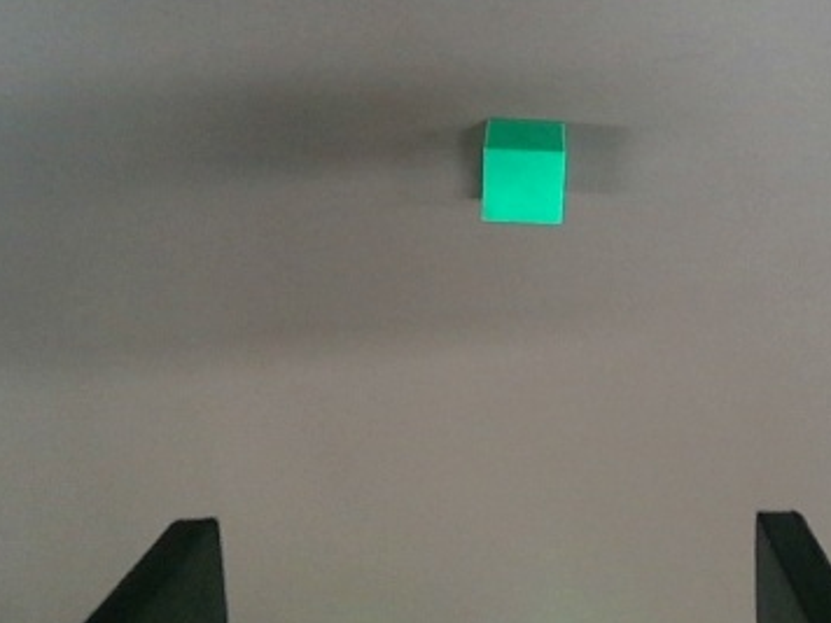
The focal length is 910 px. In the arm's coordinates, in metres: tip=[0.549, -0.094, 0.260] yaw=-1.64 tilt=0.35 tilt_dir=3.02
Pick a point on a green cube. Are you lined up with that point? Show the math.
Green cube: pixel (524, 150)
Spot straight below the gripper: (530, 69)
Error right in the picture ≈ -0.002 m
Error up in the picture ≈ -0.026 m
Picture right, in the arm's axes = (cos(yaw), sin(yaw)) = (cos(-1.64), sin(-1.64)) = (-0.069, -0.998)
Picture up, in the arm's axes = (-sin(yaw), cos(yaw)) = (0.998, -0.069)
Move = error right · picture right + error up · picture up = -0.002 · (-0.069, -0.998) + (-0.026) · (0.998, -0.069) = (-0.026, 0.004) m
New position = tip + move = (0.549, -0.094) + (-0.026, 0.004) = (0.523, -0.090) m
Distance to move = √((-0.026)² + 0.004²) = 0.026 m
Lined up (within 0.02 m)? 0.026 ≥ 0.02, so no
